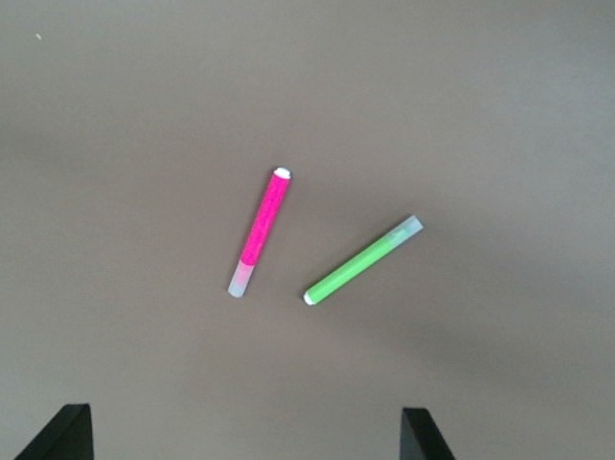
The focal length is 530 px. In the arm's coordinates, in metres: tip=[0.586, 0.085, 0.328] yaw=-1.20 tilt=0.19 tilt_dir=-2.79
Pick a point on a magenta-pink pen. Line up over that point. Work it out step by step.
Magenta-pink pen: at (277, 187)
Spot straight below the gripper: (272, 187)
Offset right in the picture: about 0.004 m
Offset up in the picture: about -0.001 m
Picture right, in the arm's axes = (cos(yaw), sin(yaw)) = (cos(-1.20), sin(-1.20)) = (0.362, -0.932)
Picture up, in the arm's axes = (-sin(yaw), cos(yaw)) = (0.932, 0.362)
Move = offset right * picture right + offset up * picture up = 0.004 * (0.362, -0.932) + (-0.001) * (0.932, 0.362) = (0.001, -0.004) m
Goal = tip + move = (0.586, 0.085) + (0.001, -0.004) = (0.587, 0.081) m
Length of the move = sqrt(0.001^2 + (-0.004)^2) = 0.004 m
Already lined up (within 0.02 m)? 0.004 < 0.02, so yes
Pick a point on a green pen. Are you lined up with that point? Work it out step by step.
Green pen: at (409, 226)
Spot straight below the gripper: (272, 187)
Offset right in the picture: about 0.126 m
Offset up in the picture: about -0.039 m
Picture right, in the arm's axes = (cos(yaw), sin(yaw)) = (cos(-1.20), sin(-1.20)) = (0.362, -0.932)
Picture up, in the arm's axes = (-sin(yaw), cos(yaw)) = (0.932, 0.362)
Move = offset right * picture right + offset up * picture up = 0.126 * (0.362, -0.932) + (-0.039) * (0.932, 0.362) = (0.009, -0.132) m
Goal = tip + move = (0.586, 0.085) + (0.009, -0.132) = (0.595, -0.047) m
Length of the move = sqrt(0.009^2 + (-0.132)^2) = 0.132 m
Lined up (within 0.02 m)? 0.132 >= 0.02, so no
